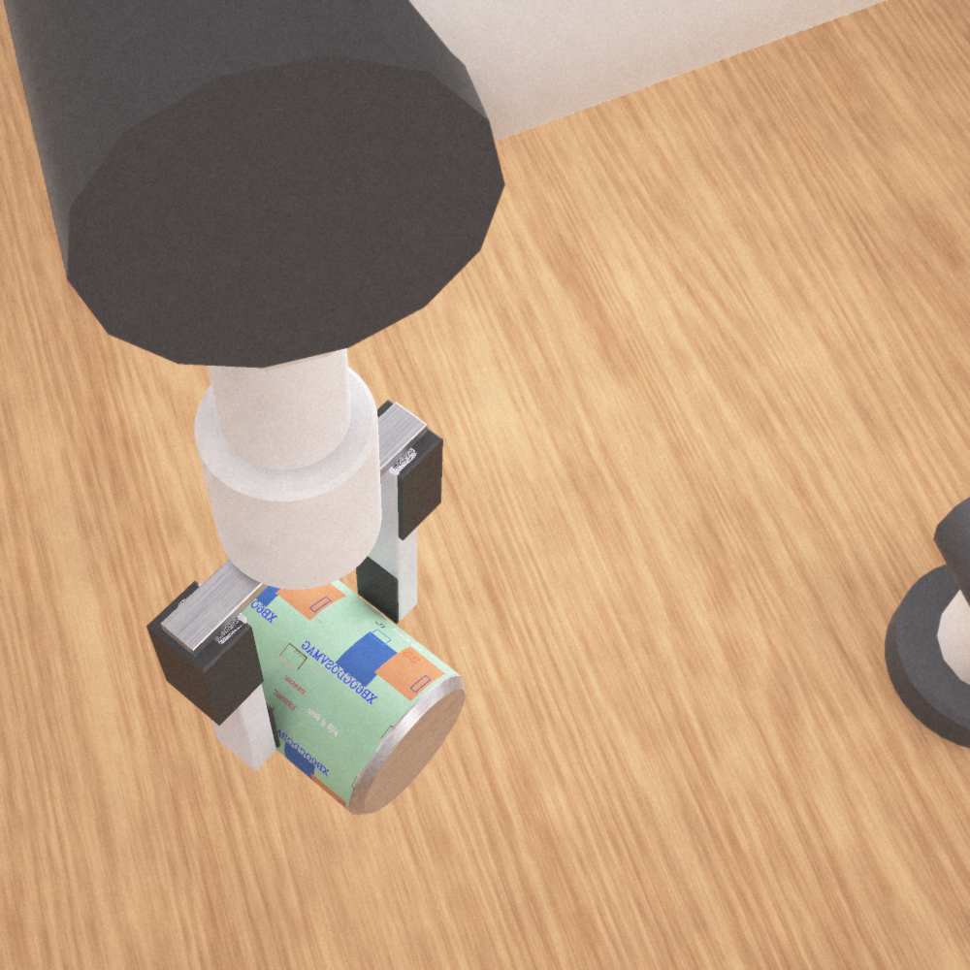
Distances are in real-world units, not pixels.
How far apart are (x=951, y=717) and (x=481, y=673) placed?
301 mm

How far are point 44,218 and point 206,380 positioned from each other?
0.675 ft

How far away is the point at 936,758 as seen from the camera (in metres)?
0.929

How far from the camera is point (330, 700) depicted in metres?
0.589

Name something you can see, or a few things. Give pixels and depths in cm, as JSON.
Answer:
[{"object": "can", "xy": [350, 693], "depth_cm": 58.8}]

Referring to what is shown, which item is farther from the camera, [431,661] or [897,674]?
[897,674]

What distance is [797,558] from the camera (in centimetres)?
99.9

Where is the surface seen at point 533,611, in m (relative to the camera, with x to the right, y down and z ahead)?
(0.032, 0.086, 0.971)

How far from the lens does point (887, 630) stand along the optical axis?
0.968 m

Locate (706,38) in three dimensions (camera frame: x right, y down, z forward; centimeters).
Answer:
(4.9, -10.0, 32.0)

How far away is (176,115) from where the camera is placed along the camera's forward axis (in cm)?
27.0

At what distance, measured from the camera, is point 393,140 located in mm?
294

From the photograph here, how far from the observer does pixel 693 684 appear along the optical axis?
0.949 meters

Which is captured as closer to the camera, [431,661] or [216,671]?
[216,671]

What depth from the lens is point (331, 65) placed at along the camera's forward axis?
10.70 inches

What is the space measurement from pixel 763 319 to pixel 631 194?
0.510ft

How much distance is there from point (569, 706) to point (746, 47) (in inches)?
25.80

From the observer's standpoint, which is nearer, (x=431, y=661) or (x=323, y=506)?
(x=323, y=506)
